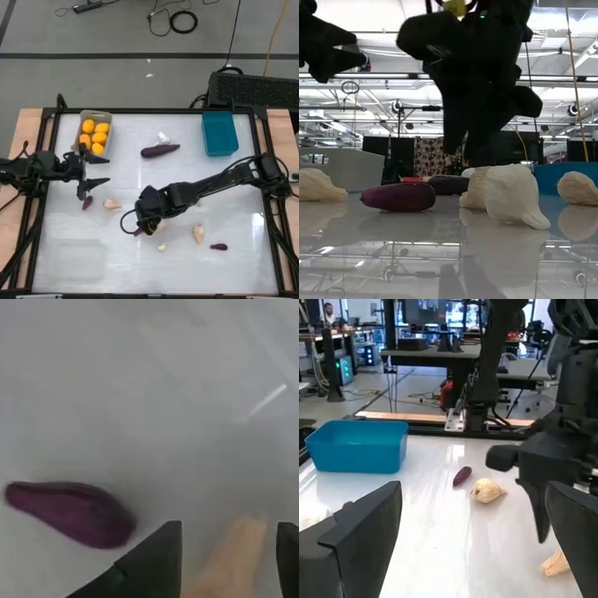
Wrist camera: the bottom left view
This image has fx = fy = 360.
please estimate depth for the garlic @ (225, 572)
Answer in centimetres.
about 15.5 centimetres

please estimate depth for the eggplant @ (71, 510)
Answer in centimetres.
about 14.3 centimetres

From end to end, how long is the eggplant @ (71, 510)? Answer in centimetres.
about 5.1 centimetres

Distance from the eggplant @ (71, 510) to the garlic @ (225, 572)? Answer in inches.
about 2.8 inches

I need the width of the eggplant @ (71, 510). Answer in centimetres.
about 2.2 centimetres

